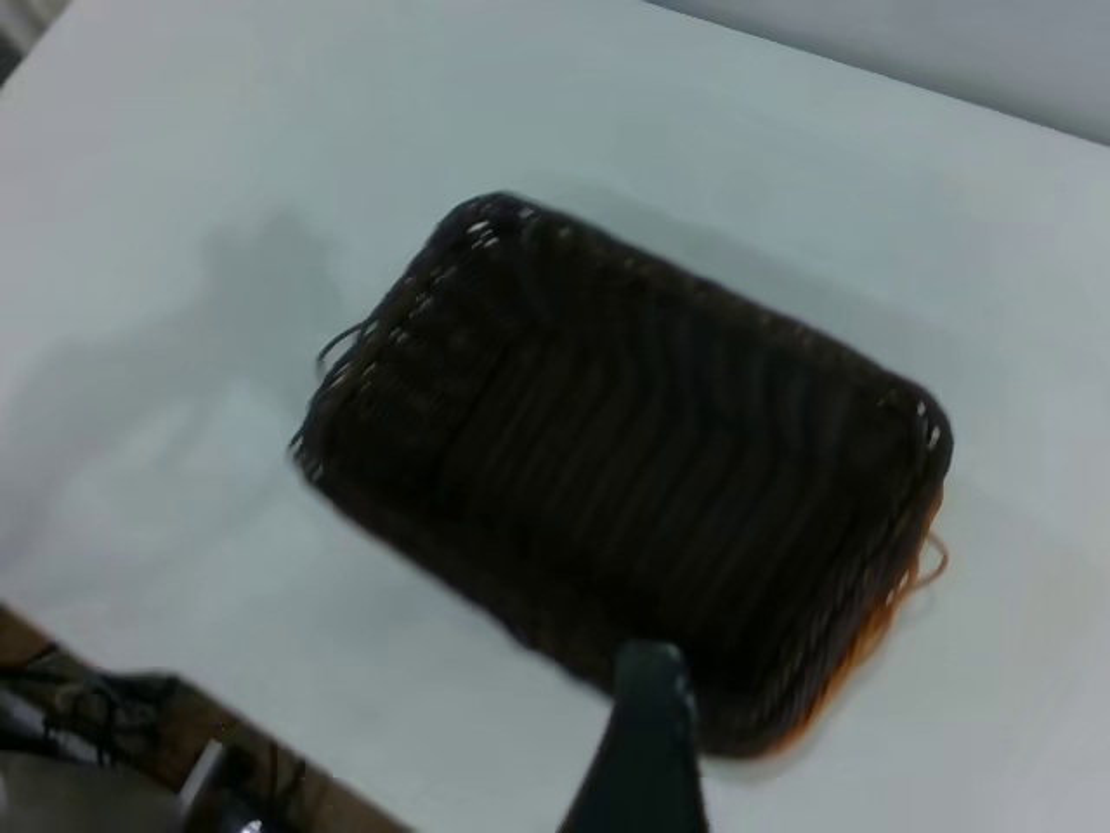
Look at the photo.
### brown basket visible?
yes

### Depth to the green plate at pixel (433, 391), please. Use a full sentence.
I can't answer that: there isn't a green plate in the photo.

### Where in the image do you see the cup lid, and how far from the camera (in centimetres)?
The camera can't see the cup lid from here.

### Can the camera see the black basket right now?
yes

